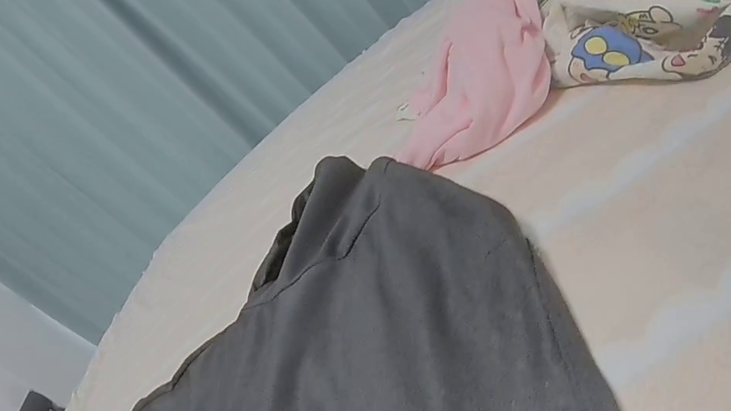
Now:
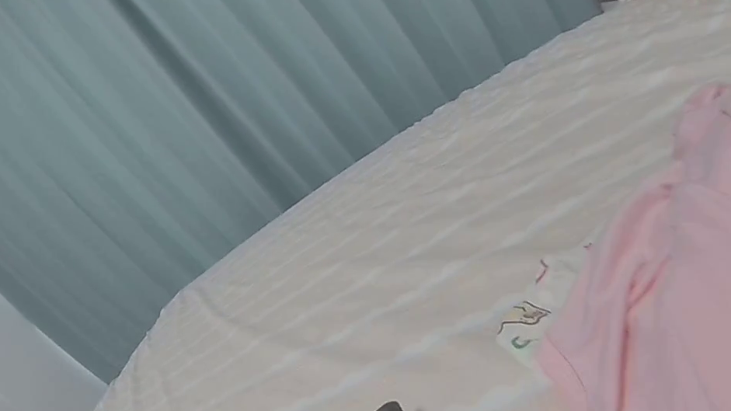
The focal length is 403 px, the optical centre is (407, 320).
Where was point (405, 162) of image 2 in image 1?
[353, 76]
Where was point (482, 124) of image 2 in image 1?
[409, 35]
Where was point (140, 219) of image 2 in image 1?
[124, 180]
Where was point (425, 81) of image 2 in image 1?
[370, 17]
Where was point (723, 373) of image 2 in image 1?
[463, 36]
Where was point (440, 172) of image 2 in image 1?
[376, 70]
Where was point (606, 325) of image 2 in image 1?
[437, 67]
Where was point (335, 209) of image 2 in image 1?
[298, 123]
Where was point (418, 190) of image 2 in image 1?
[360, 85]
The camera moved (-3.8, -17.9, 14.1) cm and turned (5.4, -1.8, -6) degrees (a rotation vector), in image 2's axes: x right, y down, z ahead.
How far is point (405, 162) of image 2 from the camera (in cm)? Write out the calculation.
Same point in image 1: (353, 76)
Lens distortion: too large to triangulate
Depth by eye ≈ 70.6 cm
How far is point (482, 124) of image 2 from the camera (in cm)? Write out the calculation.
Same point in image 1: (409, 35)
Lens distortion: too large to triangulate
Depth by eye ≈ 61.2 cm
